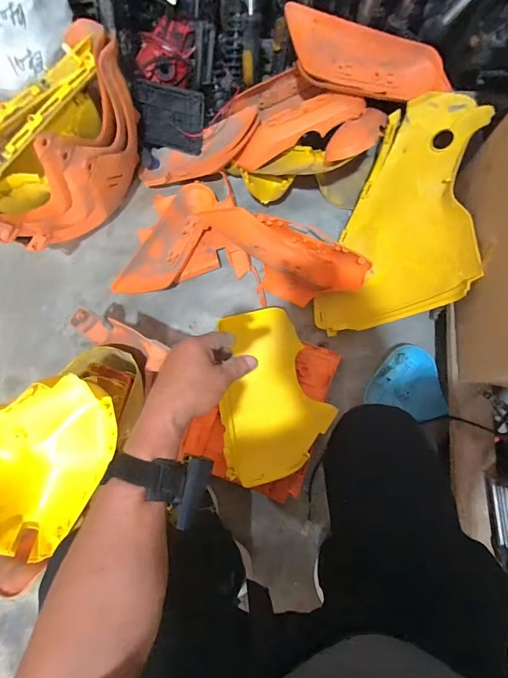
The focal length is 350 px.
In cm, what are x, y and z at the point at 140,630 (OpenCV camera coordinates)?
(-8.6, 22.1, 26.5)

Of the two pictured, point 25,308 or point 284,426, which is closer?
point 284,426

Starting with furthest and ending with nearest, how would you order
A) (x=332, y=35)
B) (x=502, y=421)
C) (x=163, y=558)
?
(x=502, y=421)
(x=332, y=35)
(x=163, y=558)

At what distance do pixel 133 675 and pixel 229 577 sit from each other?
0.405m

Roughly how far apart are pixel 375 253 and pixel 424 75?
14.41 inches

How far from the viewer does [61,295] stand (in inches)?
33.41

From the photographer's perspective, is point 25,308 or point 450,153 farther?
point 25,308

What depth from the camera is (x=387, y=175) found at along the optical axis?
756 millimetres

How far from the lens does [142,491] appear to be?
30.6 cm

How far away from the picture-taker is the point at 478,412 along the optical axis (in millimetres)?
641

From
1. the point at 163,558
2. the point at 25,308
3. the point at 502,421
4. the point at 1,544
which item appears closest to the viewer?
the point at 163,558

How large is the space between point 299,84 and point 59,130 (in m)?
0.525

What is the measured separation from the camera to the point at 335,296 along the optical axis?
803mm

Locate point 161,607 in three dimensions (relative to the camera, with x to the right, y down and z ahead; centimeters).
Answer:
(-7.6, 22.1, 28.8)

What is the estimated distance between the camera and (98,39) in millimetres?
648

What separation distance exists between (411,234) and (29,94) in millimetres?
790

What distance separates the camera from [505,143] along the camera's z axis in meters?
0.587

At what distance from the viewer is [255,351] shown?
0.751 m

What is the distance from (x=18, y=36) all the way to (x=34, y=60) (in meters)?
0.039

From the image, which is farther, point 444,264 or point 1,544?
point 444,264

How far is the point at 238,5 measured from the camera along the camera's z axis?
80.5 cm

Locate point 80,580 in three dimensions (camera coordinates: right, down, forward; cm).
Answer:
(-13.1, 18.3, 26.4)

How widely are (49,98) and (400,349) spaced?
0.868 meters
